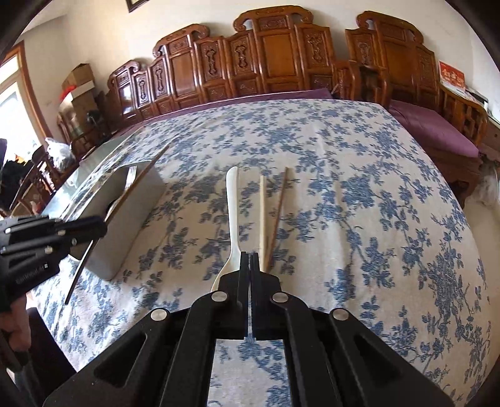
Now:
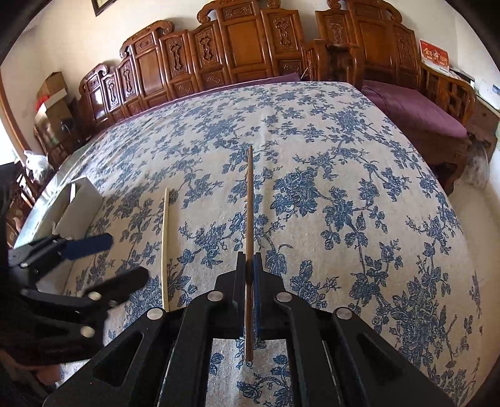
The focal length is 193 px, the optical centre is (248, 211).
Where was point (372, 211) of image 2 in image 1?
[409, 208]
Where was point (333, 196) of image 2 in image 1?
[383, 196]
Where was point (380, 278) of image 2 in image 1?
[418, 251]
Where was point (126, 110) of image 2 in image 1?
[155, 108]
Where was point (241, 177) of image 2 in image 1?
[314, 177]
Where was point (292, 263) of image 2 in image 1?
[364, 239]
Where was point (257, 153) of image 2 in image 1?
[321, 160]
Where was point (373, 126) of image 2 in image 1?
[404, 146]
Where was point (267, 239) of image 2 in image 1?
[344, 222]
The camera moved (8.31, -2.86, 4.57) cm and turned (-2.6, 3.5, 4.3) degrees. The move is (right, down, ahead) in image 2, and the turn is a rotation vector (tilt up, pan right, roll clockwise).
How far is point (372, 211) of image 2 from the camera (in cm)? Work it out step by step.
Match in image 1: (409, 208)
Lens distortion: too large to triangulate
Depth by eye: about 15.8 cm
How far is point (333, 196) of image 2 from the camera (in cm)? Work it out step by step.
Match in image 1: (383, 196)
Lens distortion: too large to triangulate
Depth by eye: about 18.0 cm
